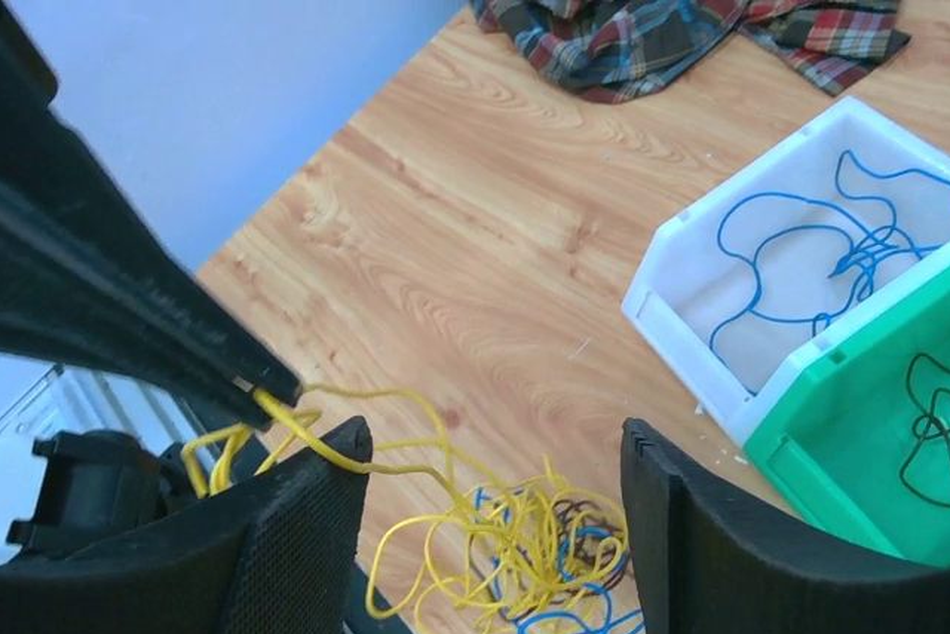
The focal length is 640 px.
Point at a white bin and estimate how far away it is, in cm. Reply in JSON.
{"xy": [692, 288], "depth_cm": 43.1}
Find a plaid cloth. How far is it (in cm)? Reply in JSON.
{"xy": [609, 48], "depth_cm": 54.1}
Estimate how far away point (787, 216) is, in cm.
42.4
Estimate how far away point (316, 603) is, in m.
0.110
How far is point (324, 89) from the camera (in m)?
0.672
